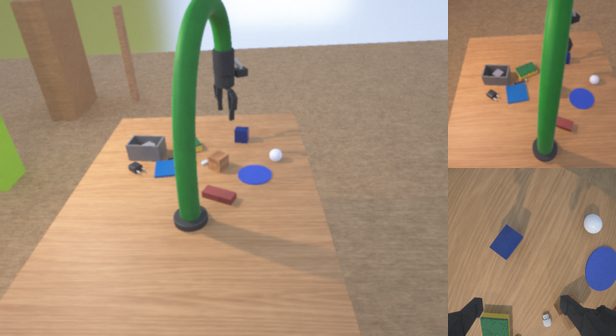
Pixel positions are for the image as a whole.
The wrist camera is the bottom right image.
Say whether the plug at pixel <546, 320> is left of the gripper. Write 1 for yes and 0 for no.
0

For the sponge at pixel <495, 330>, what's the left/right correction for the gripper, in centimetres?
Estimate: 5.2 centimetres left.

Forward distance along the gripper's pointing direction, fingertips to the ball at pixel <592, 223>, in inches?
Around 3.6 inches to go.

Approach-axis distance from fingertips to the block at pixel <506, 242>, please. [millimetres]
About 78 millimetres.

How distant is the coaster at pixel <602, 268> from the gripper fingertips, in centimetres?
I estimate 22.3 centimetres.

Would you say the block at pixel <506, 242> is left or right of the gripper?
I'm going with left.

